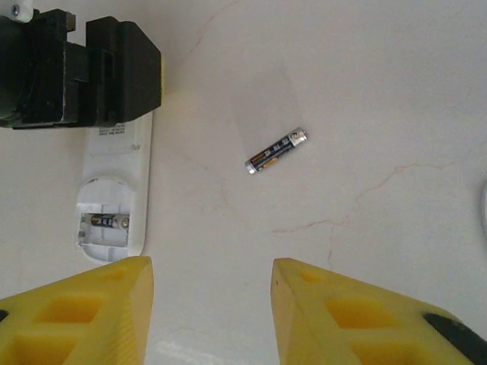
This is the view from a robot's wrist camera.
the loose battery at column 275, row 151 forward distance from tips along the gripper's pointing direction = 0.13 m
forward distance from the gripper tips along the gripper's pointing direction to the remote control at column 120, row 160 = 0.16 m
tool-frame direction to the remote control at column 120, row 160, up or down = down
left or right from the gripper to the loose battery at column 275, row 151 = right
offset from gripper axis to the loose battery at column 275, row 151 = 0.04 m to the right; 0.03 m down
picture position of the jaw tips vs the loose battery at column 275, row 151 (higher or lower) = lower
